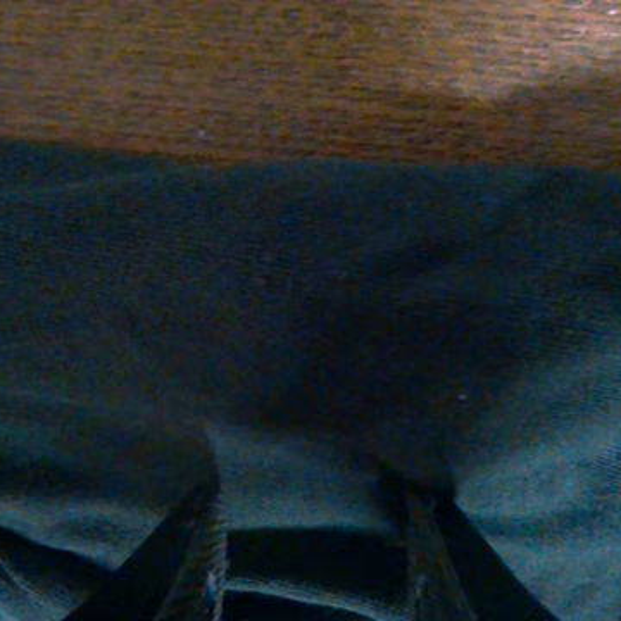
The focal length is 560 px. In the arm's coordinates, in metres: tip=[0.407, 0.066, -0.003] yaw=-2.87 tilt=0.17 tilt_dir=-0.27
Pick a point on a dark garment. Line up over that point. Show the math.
Dark garment: pixel (554, 335)
Going straight down, the gripper lands at: (298, 508)
Gap right in the picture ≈ 0.036 m
Gap up in the picture ≈ 0.036 m
Picture right, in the arm's axes = (cos(yaw), sin(yaw)) = (cos(-2.87), sin(-2.87)) = (-0.963, -0.268)
Picture up, in the arm's axes = (-sin(yaw), cos(yaw)) = (0.268, -0.963)
Move = gap right × picture right + gap up × picture up = 0.036 × (-0.963, -0.268) + 0.036 × (0.268, -0.963) = (-0.025, -0.044) m
Goal = tip + move = (0.407, 0.066) + (-0.025, -0.044) = (0.382, 0.022) m
Length of the move = √((-0.025)² + (-0.044)²) = 0.051 m
Lined up already (within 0.02 m)? 0.051 ≥ 0.02, so no
